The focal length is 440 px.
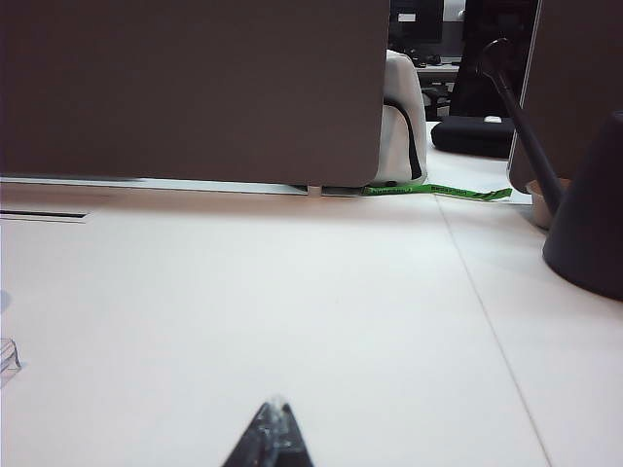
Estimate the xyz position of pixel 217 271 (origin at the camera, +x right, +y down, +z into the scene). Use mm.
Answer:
(-111, 44, 493)

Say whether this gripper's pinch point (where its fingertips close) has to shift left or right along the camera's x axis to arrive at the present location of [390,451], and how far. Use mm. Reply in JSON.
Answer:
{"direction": "right", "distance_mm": 56}

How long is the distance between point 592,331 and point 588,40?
0.405 metres

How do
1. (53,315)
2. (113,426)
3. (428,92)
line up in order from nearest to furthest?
(113,426) < (53,315) < (428,92)

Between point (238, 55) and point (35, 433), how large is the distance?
1.713 ft

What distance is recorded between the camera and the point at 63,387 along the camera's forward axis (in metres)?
0.330

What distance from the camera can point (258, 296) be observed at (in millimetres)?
449

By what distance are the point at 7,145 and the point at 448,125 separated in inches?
34.27

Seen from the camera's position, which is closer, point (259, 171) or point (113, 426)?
point (113, 426)

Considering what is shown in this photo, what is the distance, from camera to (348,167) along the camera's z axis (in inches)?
27.26

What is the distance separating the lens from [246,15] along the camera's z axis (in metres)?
0.613

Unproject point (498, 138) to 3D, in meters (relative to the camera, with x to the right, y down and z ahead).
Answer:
(0.390, -0.201, 0.954)

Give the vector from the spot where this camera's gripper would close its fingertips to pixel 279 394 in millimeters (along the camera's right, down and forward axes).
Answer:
(-19, 82, 231)

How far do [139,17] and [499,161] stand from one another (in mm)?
725

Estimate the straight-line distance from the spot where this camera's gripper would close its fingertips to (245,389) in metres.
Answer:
0.252

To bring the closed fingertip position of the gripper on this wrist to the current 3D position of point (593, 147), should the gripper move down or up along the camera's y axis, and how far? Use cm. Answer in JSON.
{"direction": "up", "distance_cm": 12.7}

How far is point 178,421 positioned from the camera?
30.3cm

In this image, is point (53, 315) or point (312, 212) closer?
point (53, 315)

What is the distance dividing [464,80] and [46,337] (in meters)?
2.862

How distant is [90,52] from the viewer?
0.652 metres

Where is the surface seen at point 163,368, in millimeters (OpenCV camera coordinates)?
(-121, 107, 350)

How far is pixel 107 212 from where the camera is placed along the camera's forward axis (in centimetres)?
65.3

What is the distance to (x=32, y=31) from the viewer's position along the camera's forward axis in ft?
2.121

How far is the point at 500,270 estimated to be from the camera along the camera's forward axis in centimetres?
50.4

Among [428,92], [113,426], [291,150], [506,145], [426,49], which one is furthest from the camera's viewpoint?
[426,49]

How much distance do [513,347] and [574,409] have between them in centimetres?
7.0

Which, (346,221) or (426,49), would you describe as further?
(426,49)
